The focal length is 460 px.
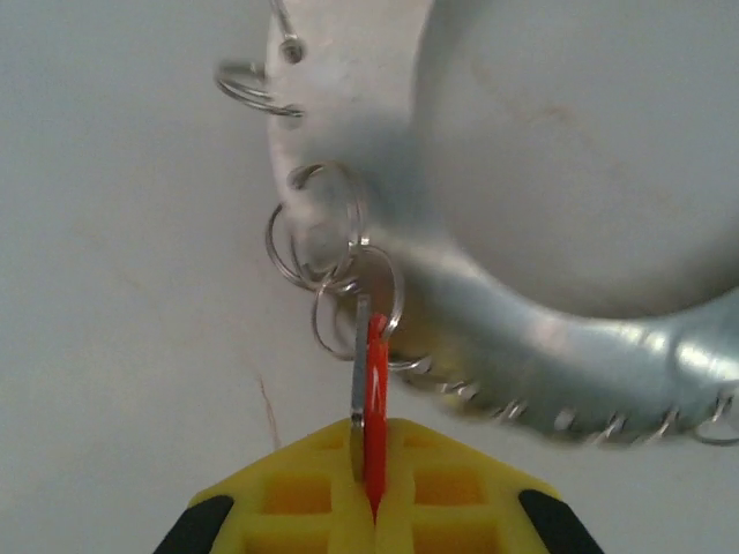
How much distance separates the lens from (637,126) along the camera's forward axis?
0.10 metres

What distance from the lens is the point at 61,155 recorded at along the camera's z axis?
0.13m

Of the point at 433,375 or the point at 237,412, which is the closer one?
the point at 433,375

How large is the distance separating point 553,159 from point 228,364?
105 mm

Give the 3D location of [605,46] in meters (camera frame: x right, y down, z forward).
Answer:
(0.052, -0.050, 0.099)

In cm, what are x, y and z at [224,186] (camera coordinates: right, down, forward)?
(-4.0, -2.4, 12.3)

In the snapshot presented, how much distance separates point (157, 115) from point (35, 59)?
40mm

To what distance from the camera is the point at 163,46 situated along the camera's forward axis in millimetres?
118

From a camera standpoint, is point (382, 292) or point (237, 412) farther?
point (237, 412)

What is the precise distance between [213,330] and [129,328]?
29mm

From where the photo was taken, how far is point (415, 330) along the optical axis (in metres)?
0.11

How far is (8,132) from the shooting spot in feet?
0.44

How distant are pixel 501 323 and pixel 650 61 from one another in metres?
0.07

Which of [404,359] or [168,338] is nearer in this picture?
[404,359]

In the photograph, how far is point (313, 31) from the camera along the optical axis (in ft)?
0.36

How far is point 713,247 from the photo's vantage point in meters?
0.10

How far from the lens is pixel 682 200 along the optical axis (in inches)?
4.01

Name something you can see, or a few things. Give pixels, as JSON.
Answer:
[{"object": "red-headed key", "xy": [375, 364]}]
